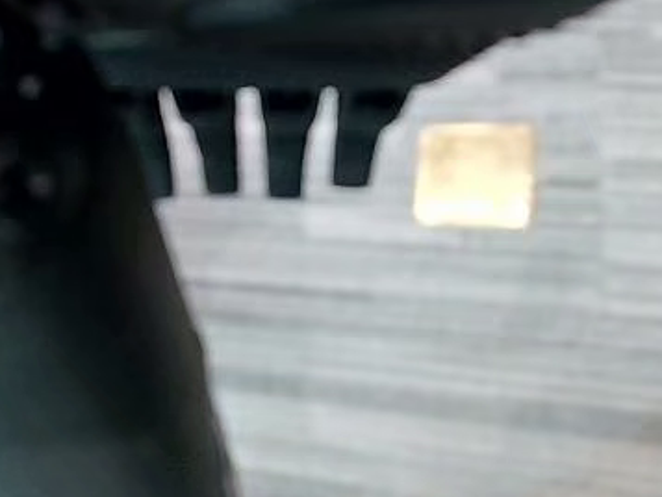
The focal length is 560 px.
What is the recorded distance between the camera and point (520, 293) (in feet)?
1.98

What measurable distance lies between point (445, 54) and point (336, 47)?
14 millimetres

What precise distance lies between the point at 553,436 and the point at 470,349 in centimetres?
11.0

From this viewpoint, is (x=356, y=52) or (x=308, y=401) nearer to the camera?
(x=356, y=52)

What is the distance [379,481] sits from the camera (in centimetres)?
60.8

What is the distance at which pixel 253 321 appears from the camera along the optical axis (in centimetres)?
64.9

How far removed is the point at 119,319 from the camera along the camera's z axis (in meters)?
0.06

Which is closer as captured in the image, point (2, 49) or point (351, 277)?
point (2, 49)

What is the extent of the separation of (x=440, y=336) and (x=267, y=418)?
21.1 centimetres

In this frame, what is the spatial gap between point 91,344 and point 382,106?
0.07 metres

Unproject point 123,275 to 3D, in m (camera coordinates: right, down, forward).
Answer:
(-0.023, 0.003, 0.060)

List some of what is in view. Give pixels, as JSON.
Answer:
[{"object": "brass floor plate", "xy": [475, 173]}]

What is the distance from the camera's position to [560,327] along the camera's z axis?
23.42 inches

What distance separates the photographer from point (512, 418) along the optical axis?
0.59 meters

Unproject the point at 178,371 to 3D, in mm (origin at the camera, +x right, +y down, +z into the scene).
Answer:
(-19, 15, 70)

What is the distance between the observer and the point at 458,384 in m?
0.60

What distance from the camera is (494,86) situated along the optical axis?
62.7cm

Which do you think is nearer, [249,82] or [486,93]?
[249,82]
